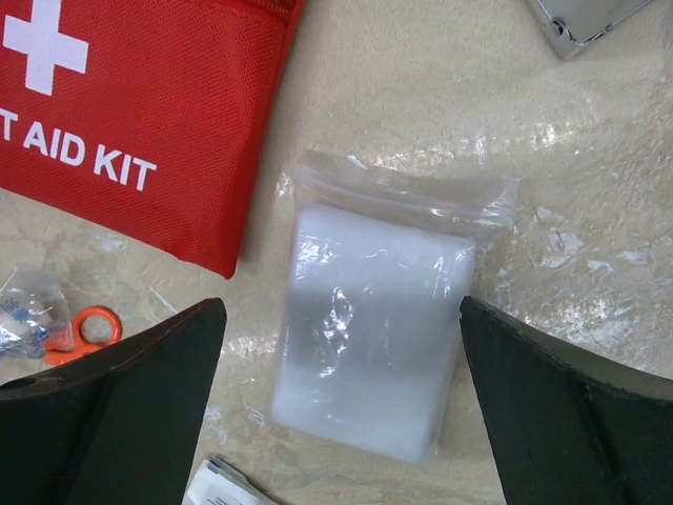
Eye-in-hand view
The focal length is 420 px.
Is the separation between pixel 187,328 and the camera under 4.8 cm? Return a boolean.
False
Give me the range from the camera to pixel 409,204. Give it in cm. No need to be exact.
17 cm
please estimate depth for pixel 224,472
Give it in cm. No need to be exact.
20 cm
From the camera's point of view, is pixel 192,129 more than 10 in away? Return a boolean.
False
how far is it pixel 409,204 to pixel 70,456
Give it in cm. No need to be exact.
14 cm
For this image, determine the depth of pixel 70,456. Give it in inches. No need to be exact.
3 in
